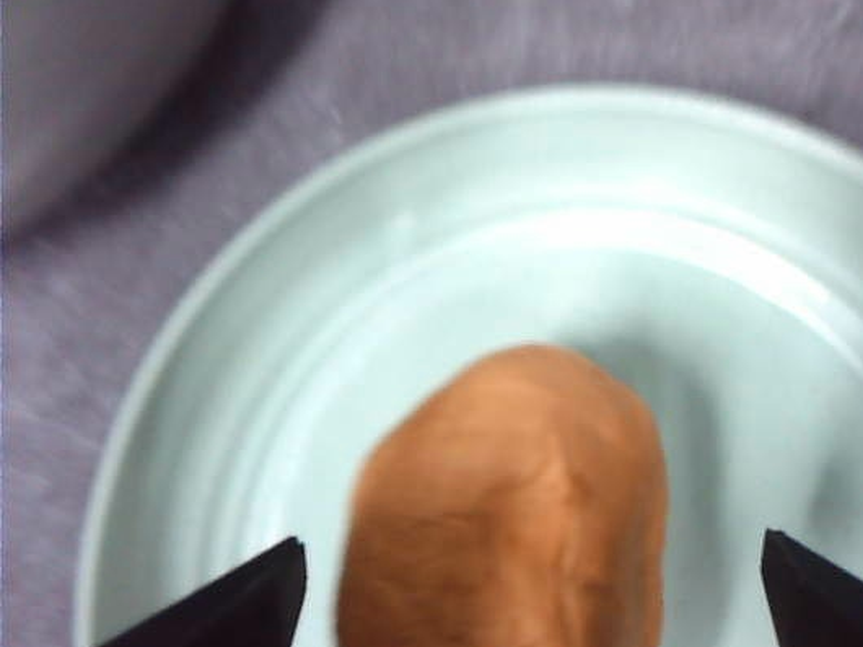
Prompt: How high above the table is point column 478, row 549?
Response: 64 mm

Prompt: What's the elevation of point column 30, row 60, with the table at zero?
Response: 53 mm

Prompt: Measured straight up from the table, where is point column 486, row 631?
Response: 65 mm

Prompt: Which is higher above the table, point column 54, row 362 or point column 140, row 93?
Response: Point column 140, row 93

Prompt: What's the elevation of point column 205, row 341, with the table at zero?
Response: 23 mm

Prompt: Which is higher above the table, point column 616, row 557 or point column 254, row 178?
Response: Point column 616, row 557

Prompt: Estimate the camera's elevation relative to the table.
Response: 163 mm

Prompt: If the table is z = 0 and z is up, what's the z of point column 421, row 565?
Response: 63 mm

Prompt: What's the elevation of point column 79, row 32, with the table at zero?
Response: 49 mm

